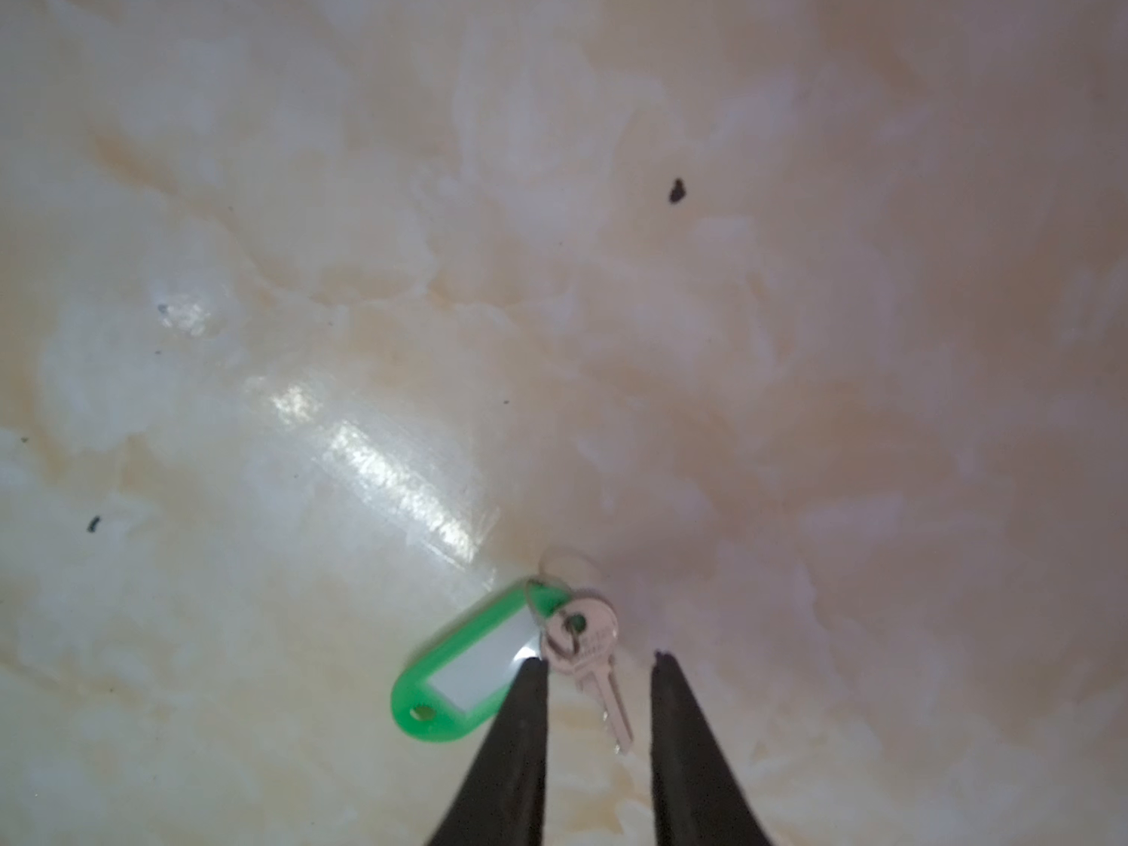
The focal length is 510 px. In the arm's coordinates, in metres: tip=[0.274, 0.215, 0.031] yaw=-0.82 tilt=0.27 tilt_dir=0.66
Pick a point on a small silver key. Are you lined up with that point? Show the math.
Small silver key: at (613, 705)
Spot straight below the gripper: (589, 612)
Gap right in the picture: about 0.006 m
Gap up in the picture: about -0.025 m
Picture right, in the arm's axes = (cos(yaw), sin(yaw)) = (cos(-0.82), sin(-0.82)) = (0.682, -0.731)
Picture up, in the arm's axes = (-sin(yaw), cos(yaw)) = (0.731, 0.682)
Move = gap right * picture right + gap up * picture up = 0.006 * (0.682, -0.731) + (-0.025) * (0.731, 0.682) = (-0.014, -0.021) m
Goal = tip + move = (0.274, 0.215) + (-0.014, -0.021) = (0.260, 0.194) m
Length of the move = sqrt((-0.014)^2 + (-0.021)^2) = 0.025 m
Lined up (within 0.02 m)? 0.025 >= 0.02, so no
